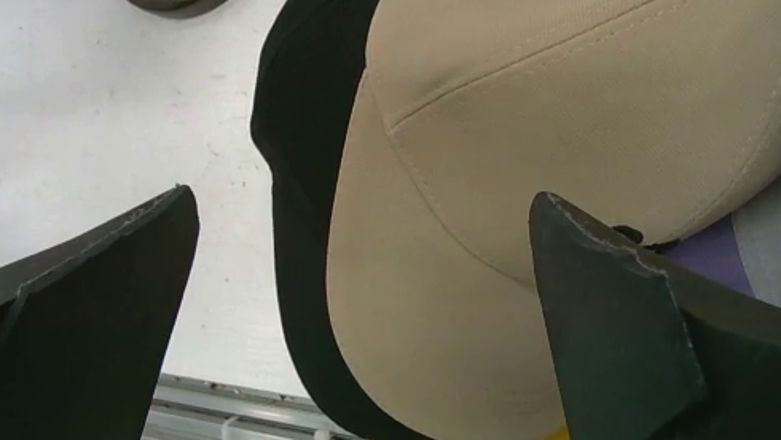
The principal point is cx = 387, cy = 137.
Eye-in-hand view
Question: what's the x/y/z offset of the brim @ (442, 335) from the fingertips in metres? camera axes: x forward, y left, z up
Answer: 0.103, -0.028, -0.064

